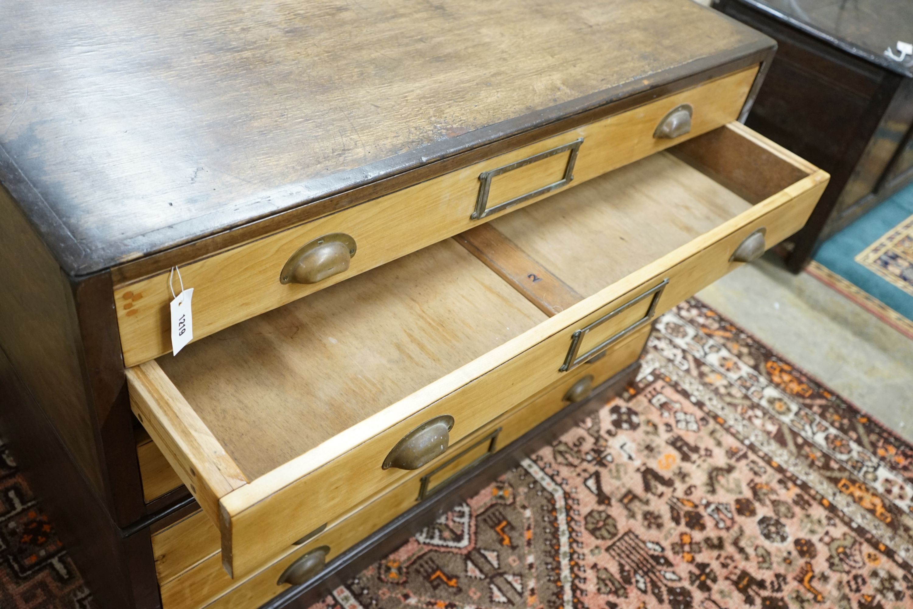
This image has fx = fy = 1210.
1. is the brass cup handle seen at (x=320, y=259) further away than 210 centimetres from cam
nope
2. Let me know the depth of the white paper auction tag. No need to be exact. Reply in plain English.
Close to 111 centimetres.
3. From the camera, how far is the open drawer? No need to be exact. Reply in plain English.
Roughly 133 centimetres from the viewpoint.
